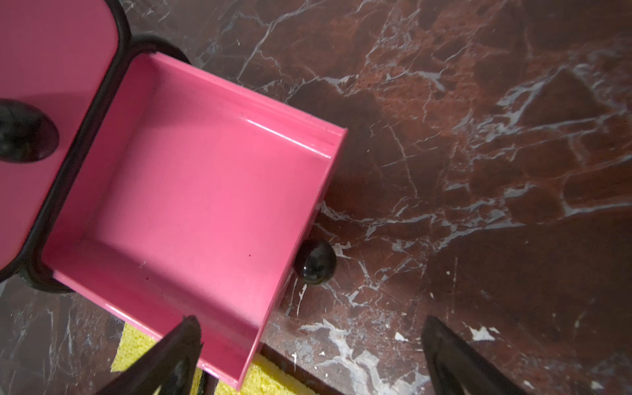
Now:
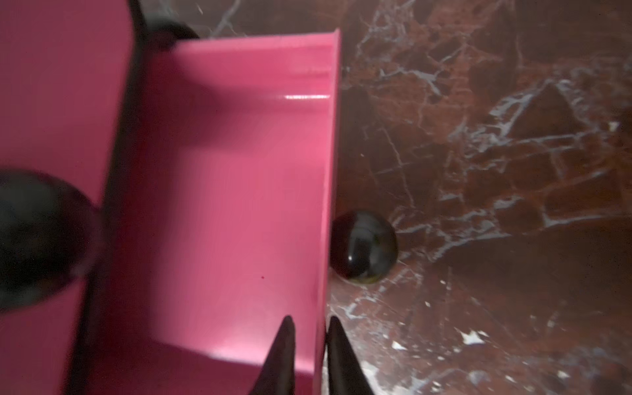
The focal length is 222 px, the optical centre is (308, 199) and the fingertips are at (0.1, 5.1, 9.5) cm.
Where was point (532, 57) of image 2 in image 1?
[542, 46]
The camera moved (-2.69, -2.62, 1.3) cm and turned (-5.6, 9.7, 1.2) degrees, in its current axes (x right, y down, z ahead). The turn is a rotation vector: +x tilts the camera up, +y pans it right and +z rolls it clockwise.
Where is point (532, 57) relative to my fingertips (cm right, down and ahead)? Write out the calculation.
Same point in image 1: (542, 46)
Lens distortion: small
Corrected for the turn = (542, 46) rotated by (5.6, -9.7, -1.2) degrees = (483, 34)
Shift in x = 483 - 532 = -49 px
Pixels from centre = 483 - 308 = 175 px
Depth = (focal length * move right - pixels from centre * move ahead) / shift = (222 * (-2.69) - 175 * 1.3) / (-49) = (-597.18 - 227.5) / (-49) = -824.68 / (-49) = 16.8 cm
Right of the camera ~ 17.0 cm
Down from the camera ~ -10.0 cm
Offset = (right, down, depth) - fingertips = (17.0, -10.0, 16.8) - (0.1, 5.1, 9.5) = (16.9, -15.1, 7.3) cm
Would closing now pinch that exact spot? no
